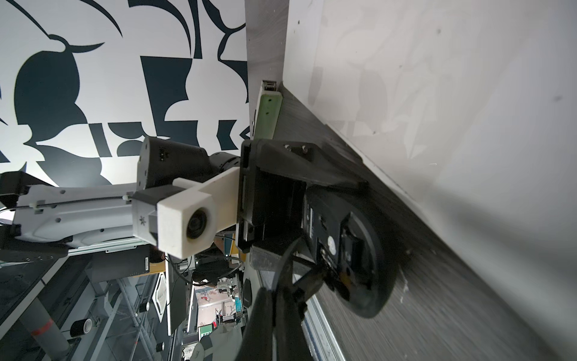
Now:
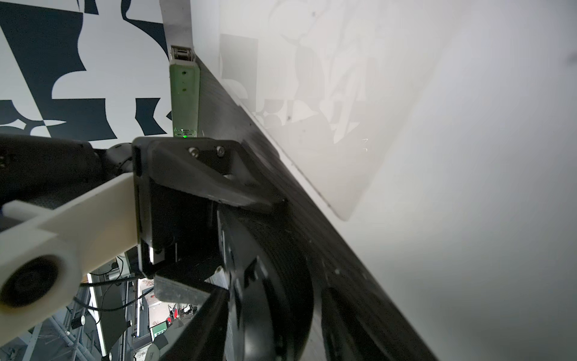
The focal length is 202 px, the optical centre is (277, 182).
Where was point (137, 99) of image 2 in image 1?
[220, 121]
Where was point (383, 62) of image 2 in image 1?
[444, 96]
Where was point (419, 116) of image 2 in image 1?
[468, 127]
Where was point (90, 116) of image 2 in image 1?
[186, 134]
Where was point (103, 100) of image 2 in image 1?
[196, 122]
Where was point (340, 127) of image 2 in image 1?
[412, 136]
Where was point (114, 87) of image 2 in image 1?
[205, 111]
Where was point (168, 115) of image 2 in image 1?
[241, 134]
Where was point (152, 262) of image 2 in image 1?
[246, 239]
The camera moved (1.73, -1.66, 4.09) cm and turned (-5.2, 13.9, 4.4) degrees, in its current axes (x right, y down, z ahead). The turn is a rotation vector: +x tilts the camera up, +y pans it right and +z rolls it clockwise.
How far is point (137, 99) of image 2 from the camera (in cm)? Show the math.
In image 1: (220, 121)
Lens distortion: small, but non-square pixels can throw off triangulation
Estimated depth ≈ 55.0 cm
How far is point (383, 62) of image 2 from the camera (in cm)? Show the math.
In image 1: (444, 96)
Lens distortion: small, but non-square pixels can throw off triangulation
Estimated depth ≈ 4.5 cm
